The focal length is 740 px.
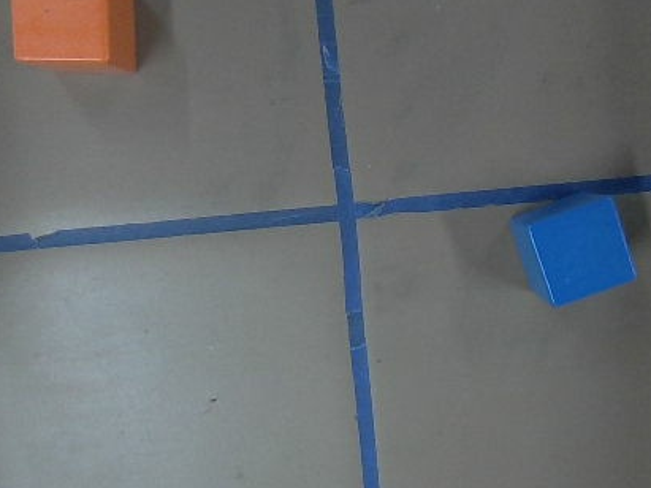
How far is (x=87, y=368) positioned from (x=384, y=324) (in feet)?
0.606

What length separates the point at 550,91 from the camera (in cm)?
43.2

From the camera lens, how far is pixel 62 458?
46.9cm

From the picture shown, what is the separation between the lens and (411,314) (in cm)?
44.9

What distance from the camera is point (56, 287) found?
0.457m

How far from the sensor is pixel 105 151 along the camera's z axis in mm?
447

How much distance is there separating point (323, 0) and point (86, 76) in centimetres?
14.4

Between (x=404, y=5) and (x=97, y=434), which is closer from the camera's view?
(x=404, y=5)

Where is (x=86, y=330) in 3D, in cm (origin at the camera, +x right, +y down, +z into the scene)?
(-14.6, 5.3, 45.9)

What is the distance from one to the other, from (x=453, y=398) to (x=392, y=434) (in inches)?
1.79

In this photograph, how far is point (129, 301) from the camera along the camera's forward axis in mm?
456

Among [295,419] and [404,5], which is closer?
[404,5]

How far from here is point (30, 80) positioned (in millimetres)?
444

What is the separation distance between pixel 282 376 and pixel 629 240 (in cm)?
22.9

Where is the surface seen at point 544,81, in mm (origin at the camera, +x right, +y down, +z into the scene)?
(128, -95, 431)

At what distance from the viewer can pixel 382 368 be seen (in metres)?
0.454

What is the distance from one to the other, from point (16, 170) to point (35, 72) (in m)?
0.058

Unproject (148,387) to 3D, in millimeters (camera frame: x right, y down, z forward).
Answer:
(-110, 89, 461)

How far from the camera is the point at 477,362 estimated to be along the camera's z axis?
45.1cm

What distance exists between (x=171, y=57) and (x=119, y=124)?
0.049m
